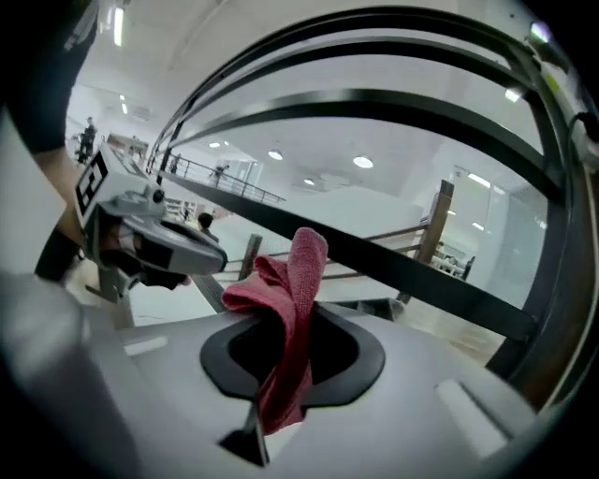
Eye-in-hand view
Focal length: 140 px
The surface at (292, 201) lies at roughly 175.9 centimetres from the camera.
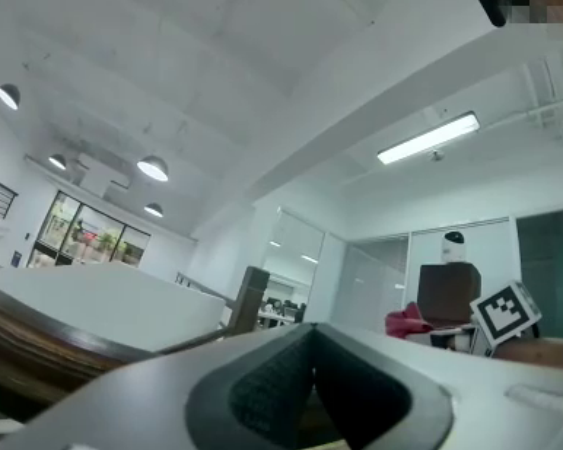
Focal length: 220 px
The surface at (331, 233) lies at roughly 335.3 centimetres from the camera.
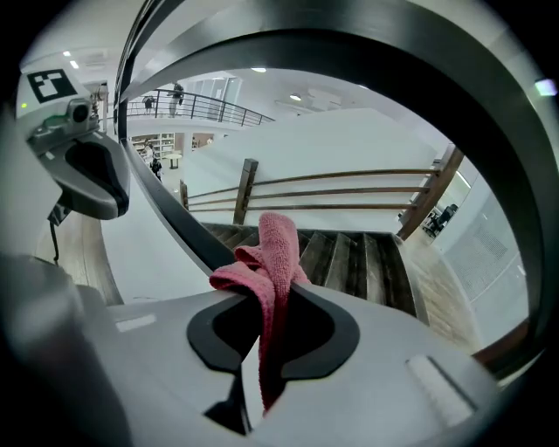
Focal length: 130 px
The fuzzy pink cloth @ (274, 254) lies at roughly 9.7 centimetres from the camera.
